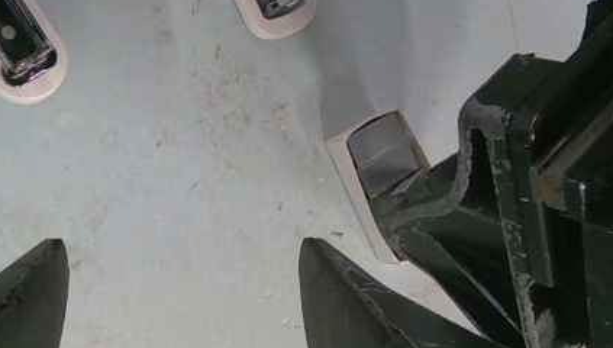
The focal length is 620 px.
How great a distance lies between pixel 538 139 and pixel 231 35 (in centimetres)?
13.5

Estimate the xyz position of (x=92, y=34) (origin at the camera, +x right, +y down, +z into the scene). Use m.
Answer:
(-0.074, -0.049, 0.207)

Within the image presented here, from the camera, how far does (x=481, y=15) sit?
0.299m

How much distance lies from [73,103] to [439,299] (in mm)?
172

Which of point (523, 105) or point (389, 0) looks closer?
point (523, 105)

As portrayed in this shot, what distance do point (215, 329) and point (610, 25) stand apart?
0.153 meters

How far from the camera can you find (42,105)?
197 mm

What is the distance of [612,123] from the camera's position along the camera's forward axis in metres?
0.136

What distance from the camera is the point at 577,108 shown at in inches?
5.40

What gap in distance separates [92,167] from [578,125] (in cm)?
14.4

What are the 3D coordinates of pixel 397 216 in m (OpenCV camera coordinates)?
(0.031, 0.015, 0.228)

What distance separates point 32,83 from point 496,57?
20.7 centimetres

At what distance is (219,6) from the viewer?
233mm

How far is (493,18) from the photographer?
0.302 meters

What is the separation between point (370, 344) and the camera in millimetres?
95

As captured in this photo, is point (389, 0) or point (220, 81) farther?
point (389, 0)

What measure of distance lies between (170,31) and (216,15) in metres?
0.020

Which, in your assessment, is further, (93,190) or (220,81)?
(220,81)

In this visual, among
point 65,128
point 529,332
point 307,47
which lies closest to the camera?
point 529,332

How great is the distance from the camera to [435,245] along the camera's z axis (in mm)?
209

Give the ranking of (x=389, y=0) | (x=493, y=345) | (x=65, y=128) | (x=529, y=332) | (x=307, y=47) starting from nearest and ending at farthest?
1. (x=493, y=345)
2. (x=529, y=332)
3. (x=65, y=128)
4. (x=307, y=47)
5. (x=389, y=0)

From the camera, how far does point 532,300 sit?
167 millimetres

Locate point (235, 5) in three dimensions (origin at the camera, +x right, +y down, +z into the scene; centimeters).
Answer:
(-2.8, -6.4, 23.5)
